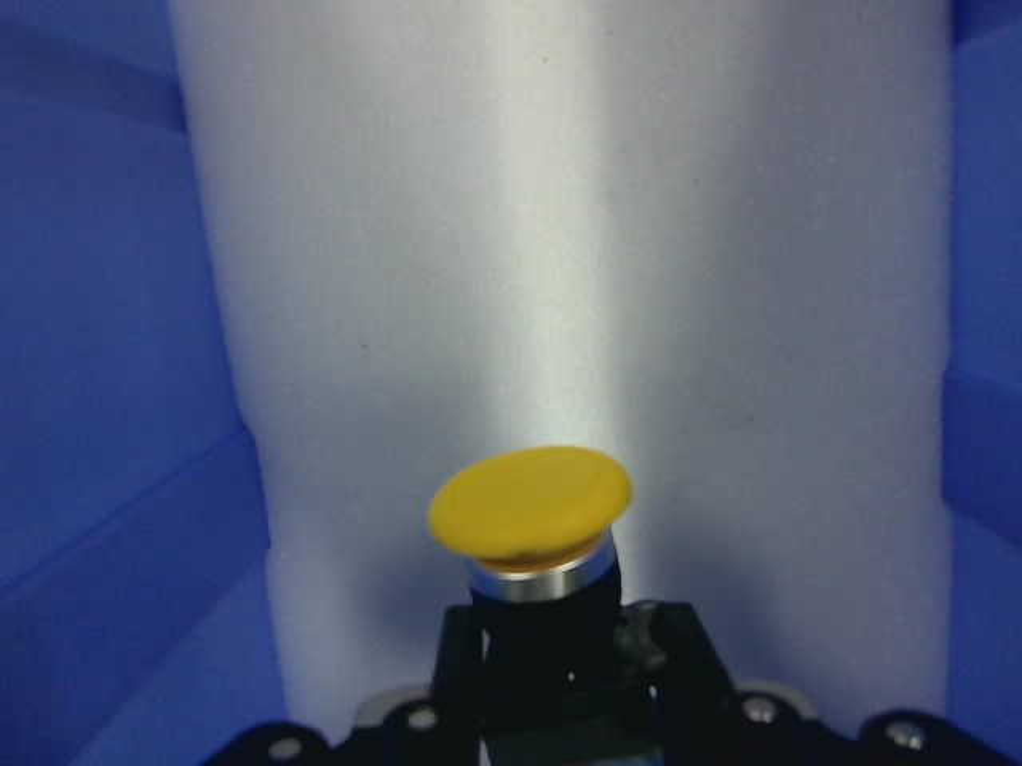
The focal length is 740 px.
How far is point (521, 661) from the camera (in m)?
0.142
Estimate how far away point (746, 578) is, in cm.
18.9
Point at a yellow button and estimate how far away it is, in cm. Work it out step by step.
Location: (537, 503)
Edge pixels: (429, 525), (630, 485)
Size in pixels = √((630 − 429)² + (525 − 485)²) = 205 px
Real size ≈ 4.0 cm
Distance = focal length × real size ÷ size in pixels = 740 × 4.0 ÷ 205 = 14.4 cm
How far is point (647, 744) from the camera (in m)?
0.137
